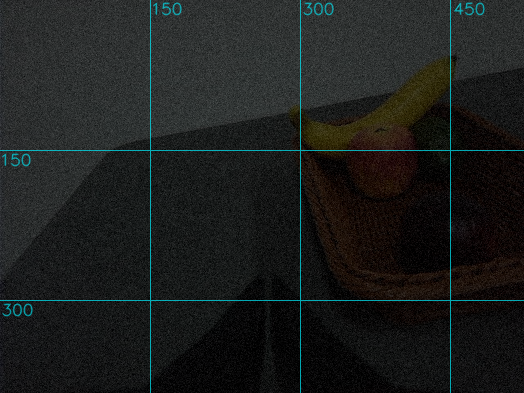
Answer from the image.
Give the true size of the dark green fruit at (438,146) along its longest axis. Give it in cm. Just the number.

6.8

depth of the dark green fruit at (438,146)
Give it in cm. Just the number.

36.8

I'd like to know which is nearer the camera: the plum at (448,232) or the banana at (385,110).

plum

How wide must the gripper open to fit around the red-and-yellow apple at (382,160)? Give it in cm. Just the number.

6.8

